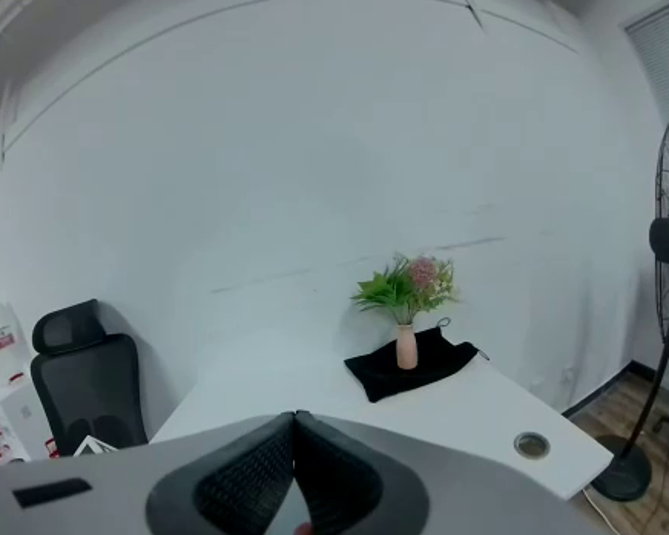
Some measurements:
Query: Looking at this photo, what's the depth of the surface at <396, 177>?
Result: about 0.686 m
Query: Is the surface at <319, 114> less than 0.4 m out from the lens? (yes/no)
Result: no
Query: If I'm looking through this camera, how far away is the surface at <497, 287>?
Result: about 0.750 m
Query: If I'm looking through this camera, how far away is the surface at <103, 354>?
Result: about 0.501 m
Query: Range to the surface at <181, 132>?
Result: about 0.593 m
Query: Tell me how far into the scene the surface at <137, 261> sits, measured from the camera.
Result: about 0.595 m
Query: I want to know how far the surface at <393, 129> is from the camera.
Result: about 0.676 m
